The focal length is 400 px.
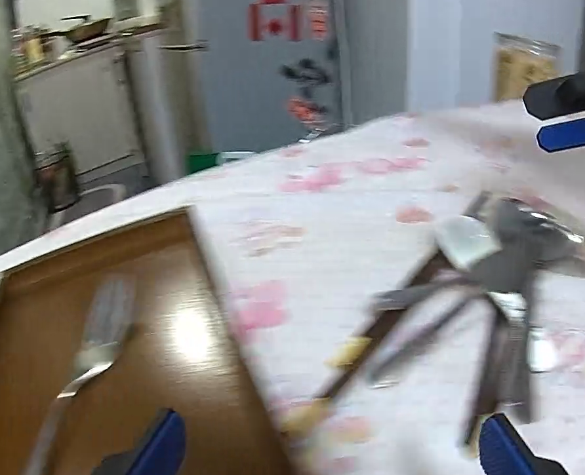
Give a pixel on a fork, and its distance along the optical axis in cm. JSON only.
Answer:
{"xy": [84, 356], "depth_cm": 21.1}

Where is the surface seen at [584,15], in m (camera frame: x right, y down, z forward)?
(1.031, -0.899, 1.038)

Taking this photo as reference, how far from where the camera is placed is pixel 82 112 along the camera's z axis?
6.285 ft

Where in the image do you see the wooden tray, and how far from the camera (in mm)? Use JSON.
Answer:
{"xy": [216, 394], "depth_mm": 185}

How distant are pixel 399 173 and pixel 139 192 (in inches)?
66.24

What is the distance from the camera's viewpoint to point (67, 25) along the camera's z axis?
1.966 metres

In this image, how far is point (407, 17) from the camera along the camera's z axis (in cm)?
82.3

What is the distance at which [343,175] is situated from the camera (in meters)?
0.404

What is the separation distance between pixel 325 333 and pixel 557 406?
138 mm

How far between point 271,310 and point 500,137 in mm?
331

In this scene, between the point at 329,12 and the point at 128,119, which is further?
the point at 128,119

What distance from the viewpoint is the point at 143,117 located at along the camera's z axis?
1.539 m

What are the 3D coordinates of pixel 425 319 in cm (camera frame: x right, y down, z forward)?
(7.9, 4.8, 22.7)

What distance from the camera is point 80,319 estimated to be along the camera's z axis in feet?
0.796

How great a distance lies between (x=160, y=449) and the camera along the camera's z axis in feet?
0.293

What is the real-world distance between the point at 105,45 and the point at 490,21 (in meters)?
1.817

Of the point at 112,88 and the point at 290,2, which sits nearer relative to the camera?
the point at 290,2

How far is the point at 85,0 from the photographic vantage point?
196.8cm

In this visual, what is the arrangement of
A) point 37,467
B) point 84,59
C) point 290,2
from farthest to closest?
point 84,59, point 290,2, point 37,467
